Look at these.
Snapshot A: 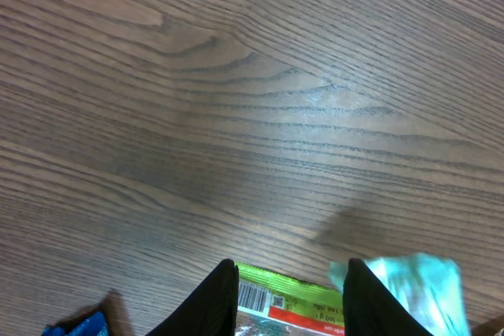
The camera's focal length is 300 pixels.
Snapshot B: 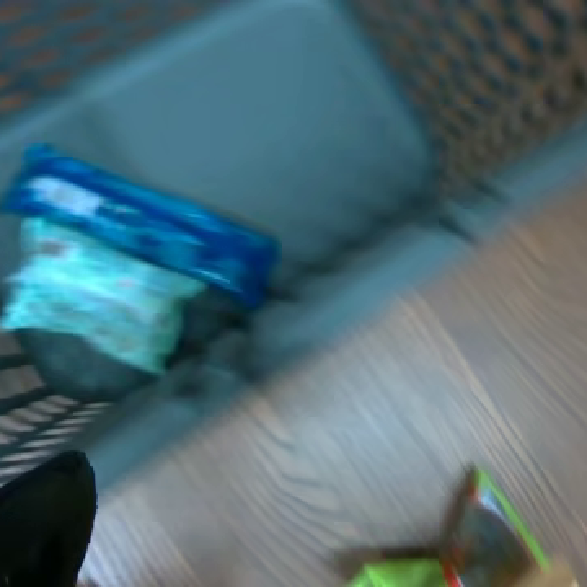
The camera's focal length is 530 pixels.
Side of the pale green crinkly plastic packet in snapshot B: left.
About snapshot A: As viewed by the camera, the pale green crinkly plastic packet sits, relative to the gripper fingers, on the right.
